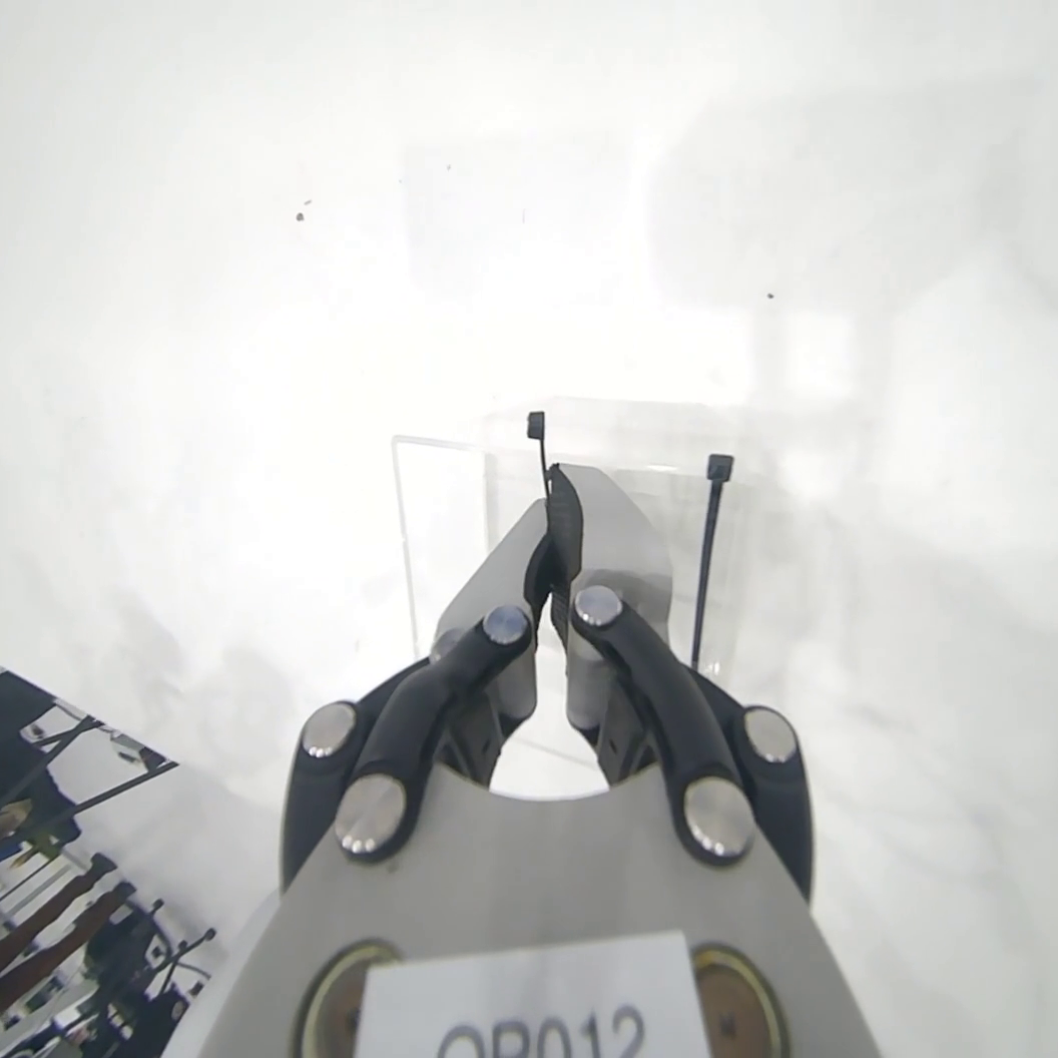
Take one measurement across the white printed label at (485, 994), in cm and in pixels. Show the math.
Physical span ≈ 3.5 cm
Opposite edges: (363, 994), (696, 994)
Span in the image = 696 - 363 = 333 px
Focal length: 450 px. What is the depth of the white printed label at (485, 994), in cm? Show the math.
Depth = focal length * physical span / span in the image = 450 * 3.5 / 333 = 4.7 cm
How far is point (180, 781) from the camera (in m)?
2.285
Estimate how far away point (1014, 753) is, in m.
0.126
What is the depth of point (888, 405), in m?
0.111
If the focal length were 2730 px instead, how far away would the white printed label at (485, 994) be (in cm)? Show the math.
Depth = focal length * physical span / span in the image = 2730 * 3.5 / 333 = 28.7 cm
